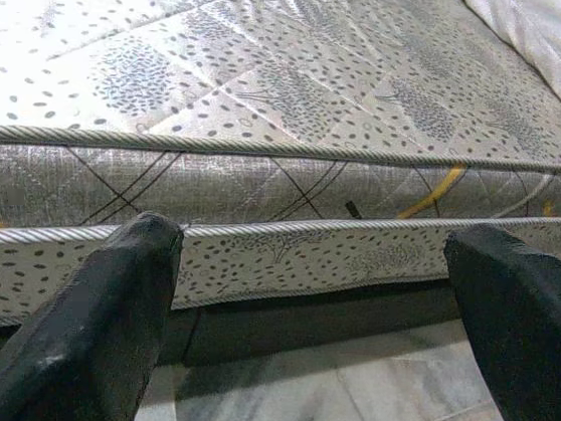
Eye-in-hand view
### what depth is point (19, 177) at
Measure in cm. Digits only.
27.0

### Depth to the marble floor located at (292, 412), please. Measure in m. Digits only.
0.639

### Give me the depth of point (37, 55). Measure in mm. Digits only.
324

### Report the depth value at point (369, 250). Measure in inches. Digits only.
17.9

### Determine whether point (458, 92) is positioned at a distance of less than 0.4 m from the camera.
no

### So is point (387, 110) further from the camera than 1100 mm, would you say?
no

